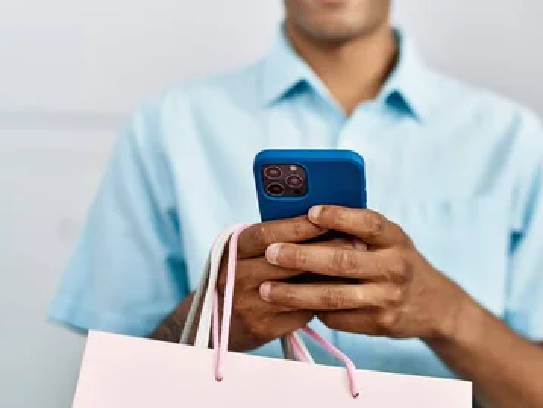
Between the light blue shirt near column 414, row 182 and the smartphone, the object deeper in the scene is the light blue shirt.
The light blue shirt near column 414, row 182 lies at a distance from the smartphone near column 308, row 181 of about 0.30 m.
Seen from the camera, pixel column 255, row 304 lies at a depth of 1.39 m.
